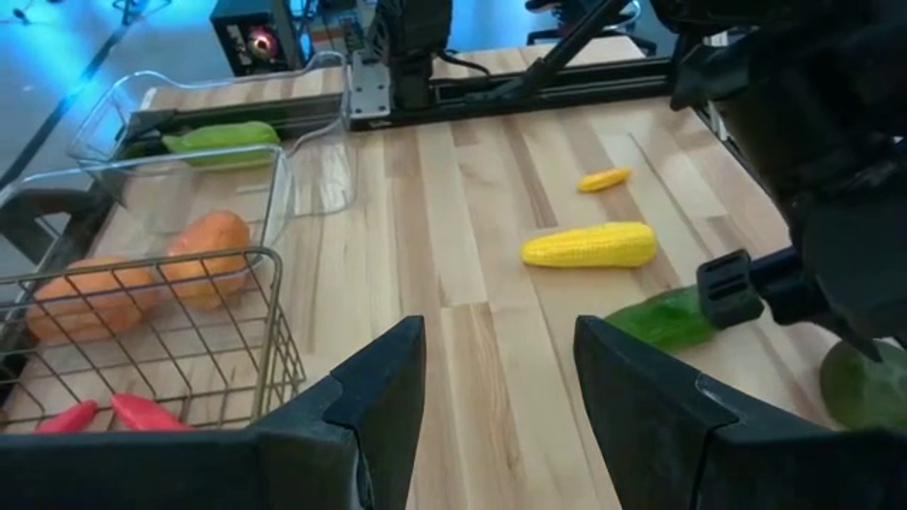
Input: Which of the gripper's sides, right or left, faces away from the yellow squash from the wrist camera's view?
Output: left
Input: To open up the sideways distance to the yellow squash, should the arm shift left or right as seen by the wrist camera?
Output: left
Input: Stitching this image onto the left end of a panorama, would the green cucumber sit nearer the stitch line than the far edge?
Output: yes
